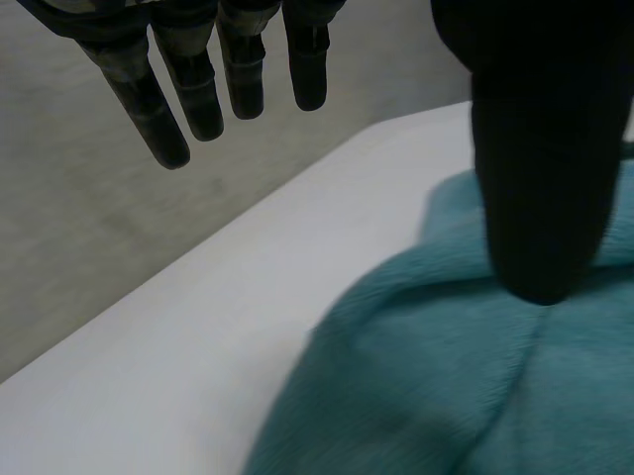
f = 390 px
Find out if point (335, 185) is farther than 100 centimetres from the camera
Write 1 for yes and 0 for no. 0
Please determine whether point (93, 360) is closer to the camera than point (115, 110). Write 1 for yes and 0 for no. 1
Tell me the distance from the viewpoint to point (292, 91). Give it in centimeters. Leave out the unit. 80.9
From the viewpoint of this shot, is point (433, 88) under 50 centimetres away? Write 1 for yes and 0 for no. 0
Estimate how far point (101, 209) lies from point (292, 91) in the physical scene. Give it in centimeters. Leave out the unit. 43.9
Estimate the camera's range to point (85, 175). Give it in centimeters. Leave out the unit. 58.3
